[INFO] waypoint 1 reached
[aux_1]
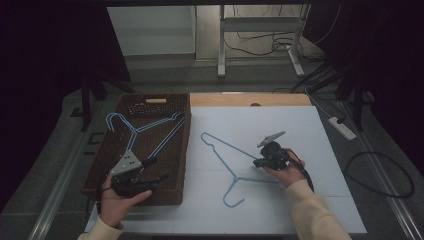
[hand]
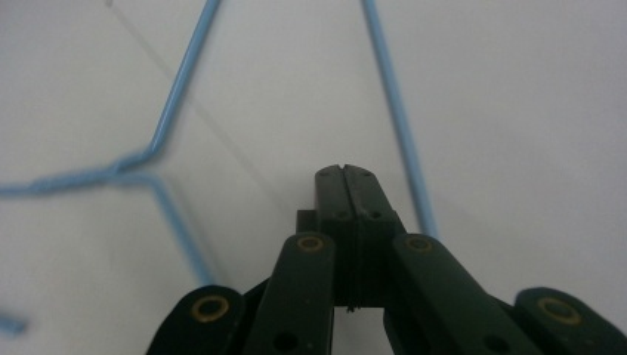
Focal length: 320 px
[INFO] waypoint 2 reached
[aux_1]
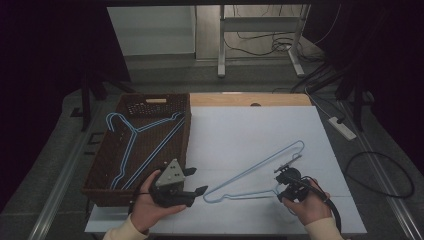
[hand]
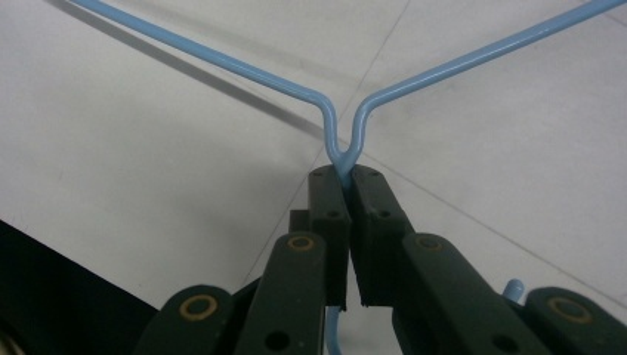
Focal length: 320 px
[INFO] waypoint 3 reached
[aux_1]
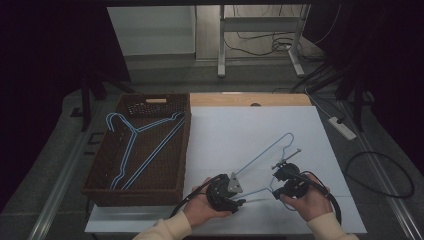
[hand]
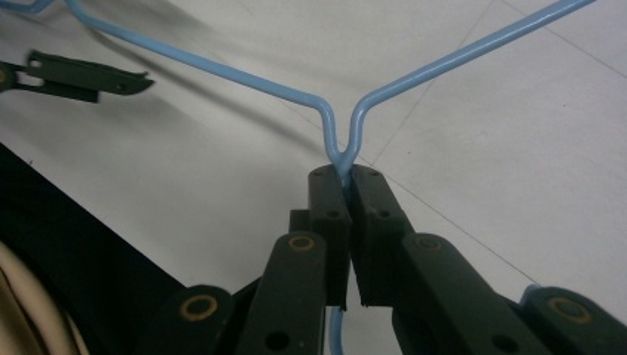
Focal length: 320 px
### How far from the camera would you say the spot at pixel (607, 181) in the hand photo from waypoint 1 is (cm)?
11.8 centimeters

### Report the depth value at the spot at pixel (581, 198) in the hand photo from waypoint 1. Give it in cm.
11.7 centimeters

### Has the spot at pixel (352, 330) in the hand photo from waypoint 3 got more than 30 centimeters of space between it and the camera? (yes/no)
No

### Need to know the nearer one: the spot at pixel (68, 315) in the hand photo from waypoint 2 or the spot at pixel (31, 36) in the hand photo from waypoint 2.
The spot at pixel (31, 36) in the hand photo from waypoint 2

